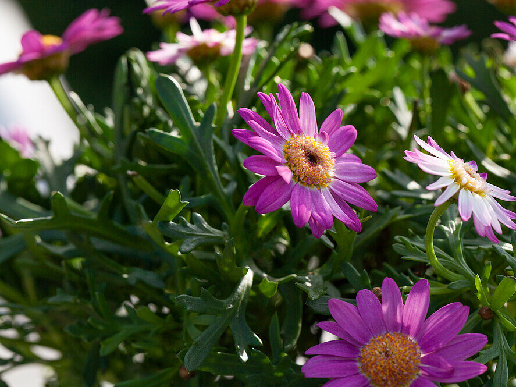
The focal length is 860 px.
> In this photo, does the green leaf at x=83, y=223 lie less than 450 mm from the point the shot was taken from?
Yes.
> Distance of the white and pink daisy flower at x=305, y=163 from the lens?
Depth: 248 mm.
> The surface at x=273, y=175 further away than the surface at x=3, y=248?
No.
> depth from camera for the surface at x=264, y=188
Maybe 242 mm.
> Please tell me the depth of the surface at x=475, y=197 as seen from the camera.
243 mm from the camera.
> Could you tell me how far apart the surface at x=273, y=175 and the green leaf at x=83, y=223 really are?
Somewhere around 85 mm.
